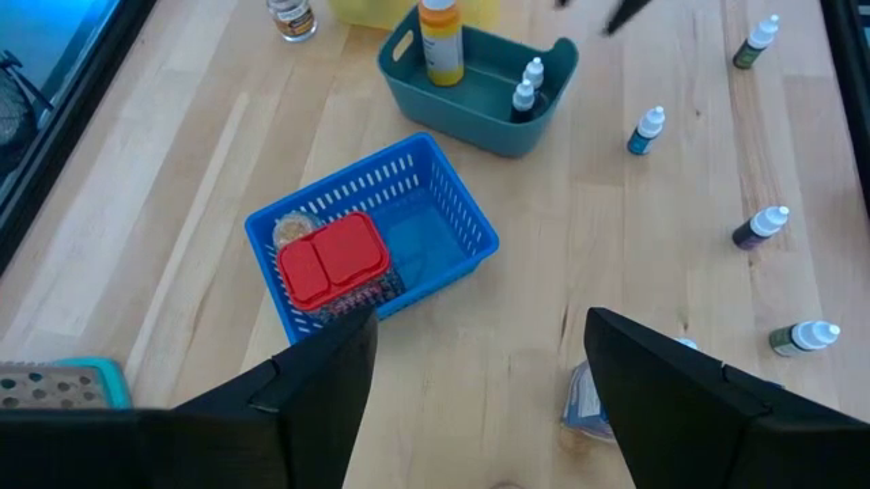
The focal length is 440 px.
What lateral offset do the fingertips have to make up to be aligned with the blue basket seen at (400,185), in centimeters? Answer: 4.3 cm to the left
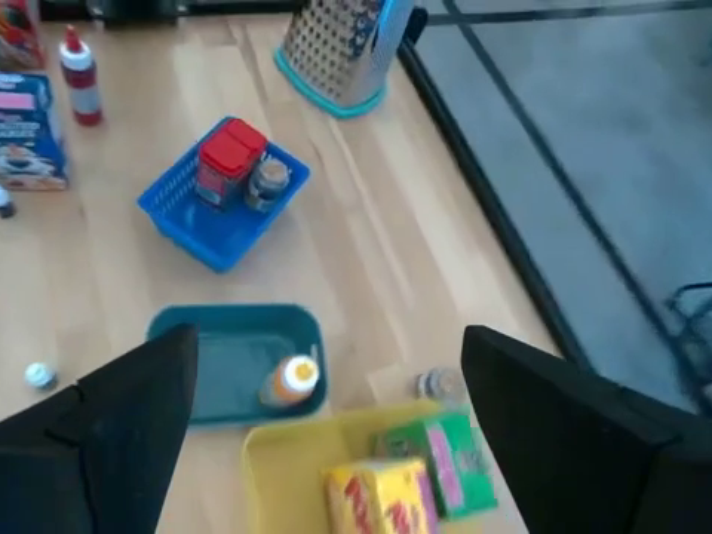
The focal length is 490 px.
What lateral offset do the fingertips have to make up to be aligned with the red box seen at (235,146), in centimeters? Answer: 6.6 cm to the left
